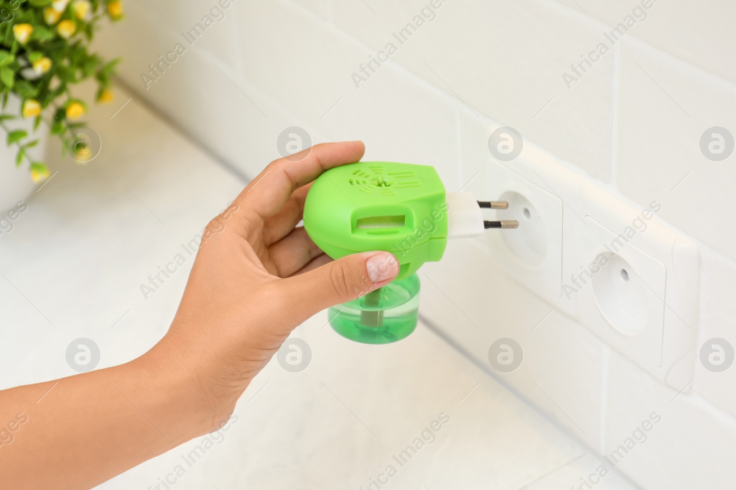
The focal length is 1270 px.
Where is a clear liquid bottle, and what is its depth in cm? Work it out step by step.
Position in the image: (379, 314)
Edges: (335, 330), (417, 299)
Span in the image = √((417 − 335)² + (330 − 299)²) = 88 px
Physical span ≈ 4.4 cm
Distance from the camera = focal length × physical span / span in the image = 1270 × 4.4 / 88 = 63.5 cm
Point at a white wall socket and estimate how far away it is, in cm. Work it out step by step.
Position in the image: (600, 261)
Edges: (490, 160), (695, 349)
Span in the image = √((695 − 490)² + (349 − 160)²) = 279 px
Physical span ≈ 12.9 cm
Distance from the camera = focal length × physical span / span in the image = 1270 × 12.9 / 279 = 58.7 cm
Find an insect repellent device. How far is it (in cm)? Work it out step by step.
Position in the image: (393, 229)
Edges: (356, 341), (411, 165)
Span in the image = √((411 − 356)² + (341 − 165)²) = 184 px
Physical span ≈ 8.3 cm
Distance from the camera = focal length × physical span / span in the image = 1270 × 8.3 / 184 = 57.3 cm
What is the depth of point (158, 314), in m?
0.748
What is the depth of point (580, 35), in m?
0.552
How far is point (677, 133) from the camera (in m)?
0.530
